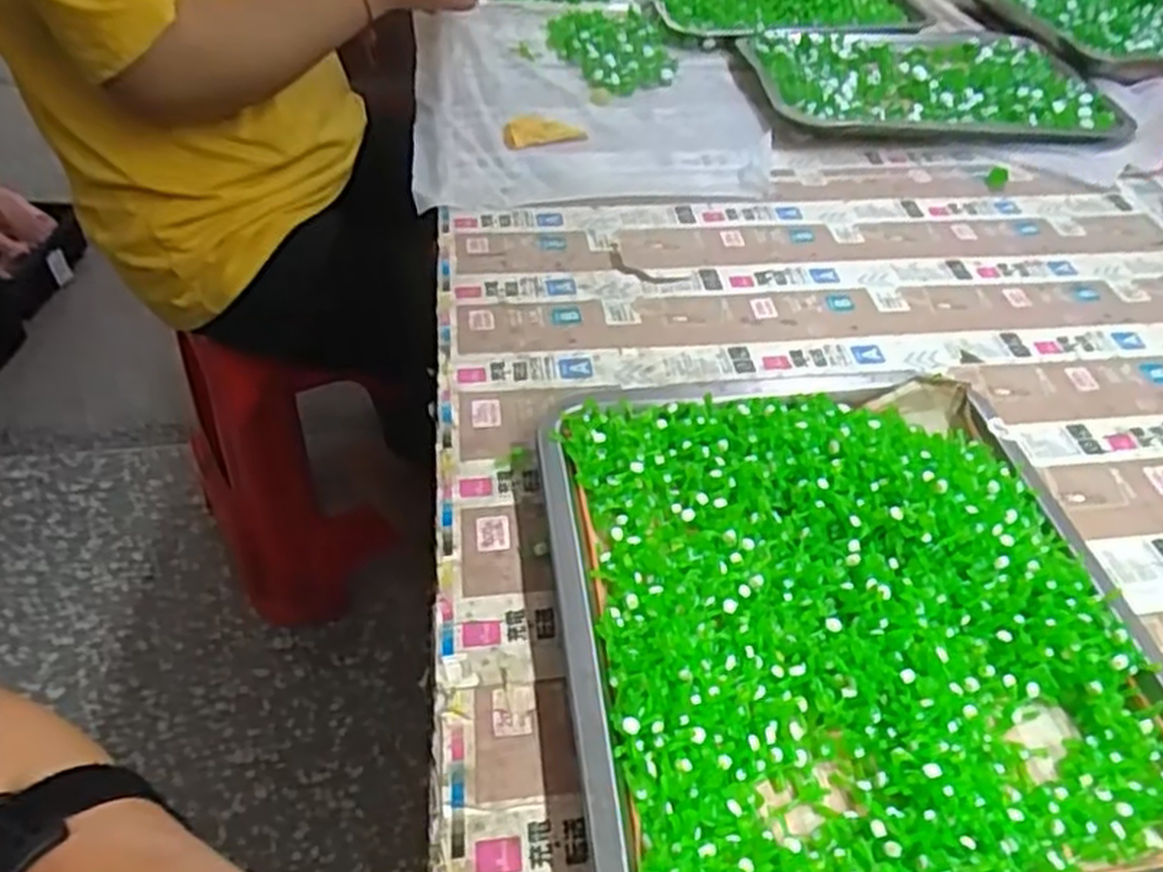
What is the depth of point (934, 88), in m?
0.887
